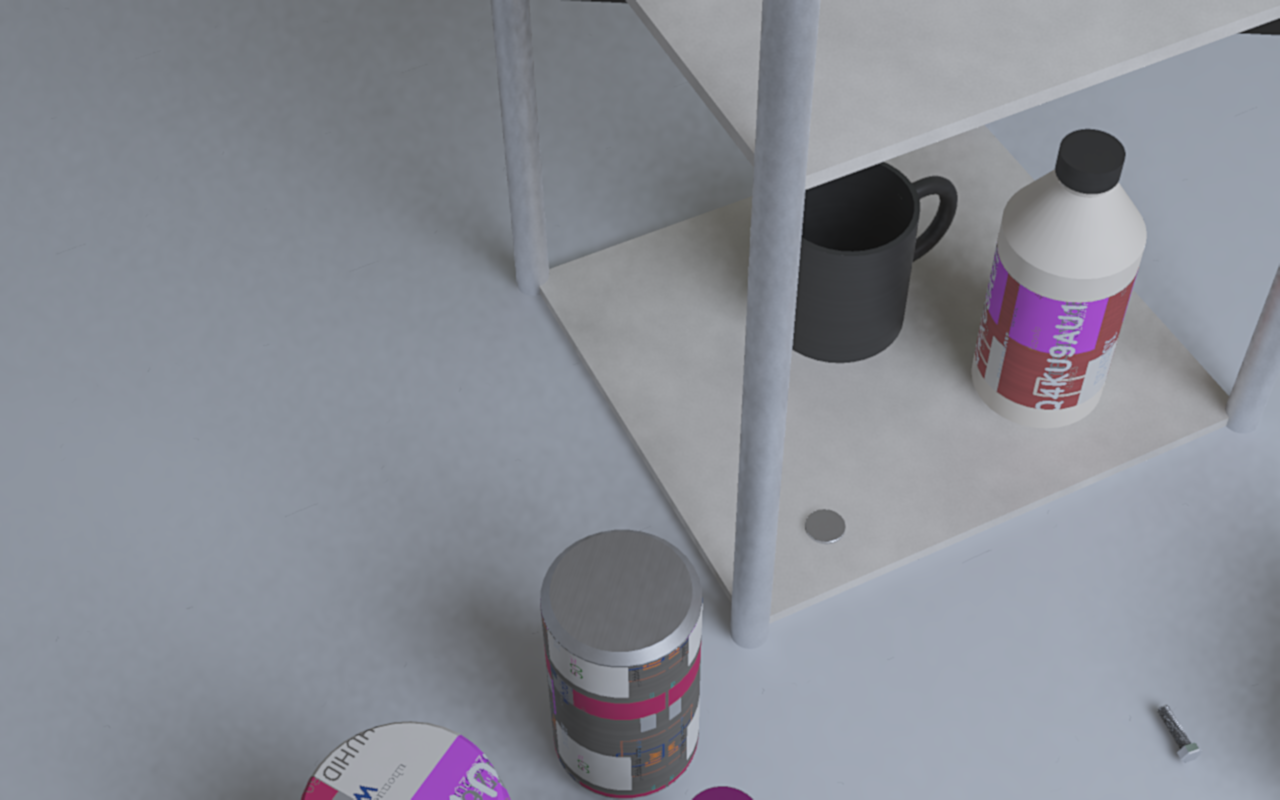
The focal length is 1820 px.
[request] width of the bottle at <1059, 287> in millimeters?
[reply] 66
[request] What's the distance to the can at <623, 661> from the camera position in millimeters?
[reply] 720
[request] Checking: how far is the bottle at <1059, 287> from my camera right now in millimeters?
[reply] 854
